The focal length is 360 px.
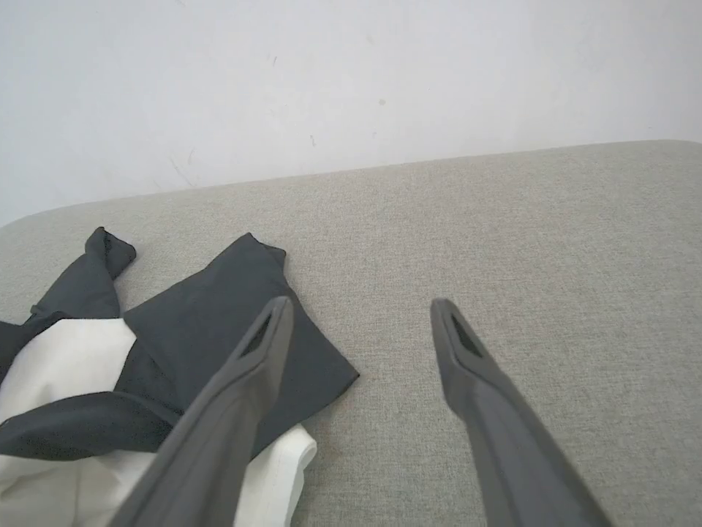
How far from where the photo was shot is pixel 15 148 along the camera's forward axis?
670 mm

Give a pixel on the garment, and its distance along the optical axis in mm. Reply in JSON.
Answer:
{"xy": [67, 366], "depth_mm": 227}

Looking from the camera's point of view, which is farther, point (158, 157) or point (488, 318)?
point (158, 157)

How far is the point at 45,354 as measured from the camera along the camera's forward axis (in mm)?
234

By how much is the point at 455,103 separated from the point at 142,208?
487mm

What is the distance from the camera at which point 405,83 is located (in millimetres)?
551

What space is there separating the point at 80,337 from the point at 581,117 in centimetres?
70.4

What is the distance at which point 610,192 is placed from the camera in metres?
0.35

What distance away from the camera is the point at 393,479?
7.58 inches

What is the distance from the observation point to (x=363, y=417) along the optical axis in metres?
0.22

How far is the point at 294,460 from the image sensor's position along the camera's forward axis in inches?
7.43

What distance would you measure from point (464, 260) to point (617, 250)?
0.409ft

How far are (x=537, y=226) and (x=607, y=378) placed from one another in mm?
154

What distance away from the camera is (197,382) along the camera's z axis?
8.80 inches

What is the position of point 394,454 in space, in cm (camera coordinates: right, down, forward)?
(2.4, 10.7, 20.1)

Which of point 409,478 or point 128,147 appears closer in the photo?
point 409,478

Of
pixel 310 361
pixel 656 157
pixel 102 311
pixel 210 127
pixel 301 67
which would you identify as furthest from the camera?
pixel 210 127

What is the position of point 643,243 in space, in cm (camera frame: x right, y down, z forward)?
(24.4, -1.7, 28.8)
